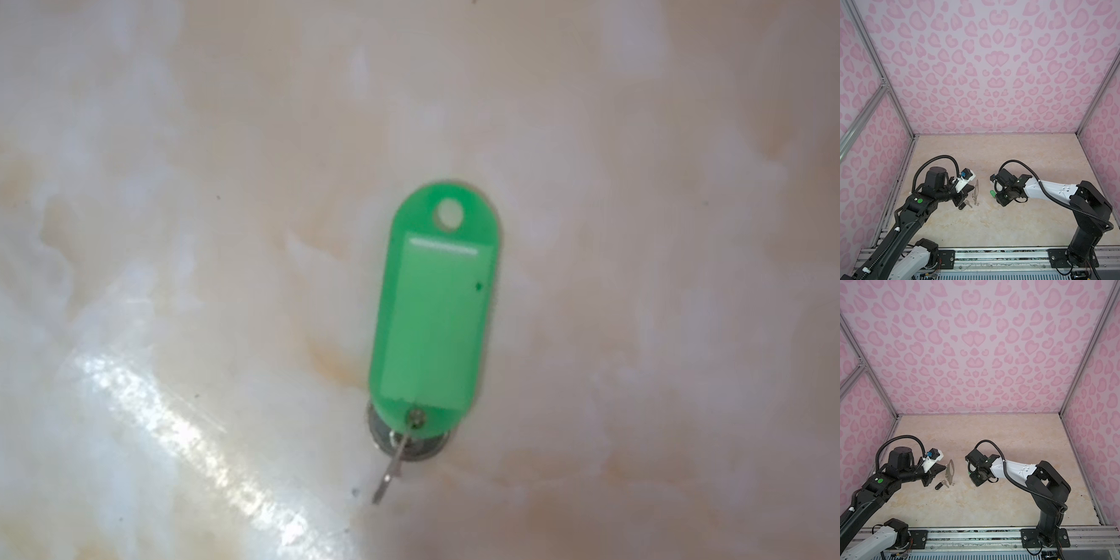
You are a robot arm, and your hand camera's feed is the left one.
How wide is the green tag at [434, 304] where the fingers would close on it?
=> 2.2 centimetres
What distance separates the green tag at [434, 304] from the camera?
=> 11.6 centimetres
